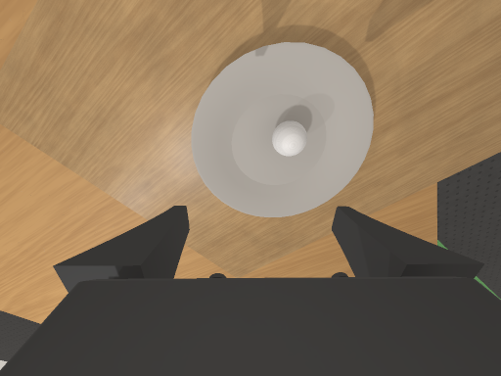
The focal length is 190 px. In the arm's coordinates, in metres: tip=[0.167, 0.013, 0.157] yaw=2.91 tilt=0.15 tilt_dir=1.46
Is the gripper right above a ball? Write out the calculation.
Ball: pixel (290, 138)
Where the gripper would land: (250, 128)
Error right in the image ≈ 0.041 m
Error up in the image ≈ 0.001 m
Image right, in the arm's axes = (cos(yaw), sin(yaw)) = (cos(2.91), sin(2.91)) = (-0.973, 0.230)
Image up, in the arm's axes = (-sin(yaw), cos(yaw)) = (-0.230, -0.973)
Move = error right * image right + error up * image up = 0.041 * (-0.973, 0.230) + 0.001 * (-0.230, -0.973) = (-0.040, 0.008) m
Target = tip + move = (0.167, 0.013) + (-0.040, 0.008) = (0.127, 0.021) m
Length of the move = sqrt((-0.040)^2 + 0.008^2) = 0.041 m
Lined up (within 0.02 m)? 0.041 >= 0.02, so no
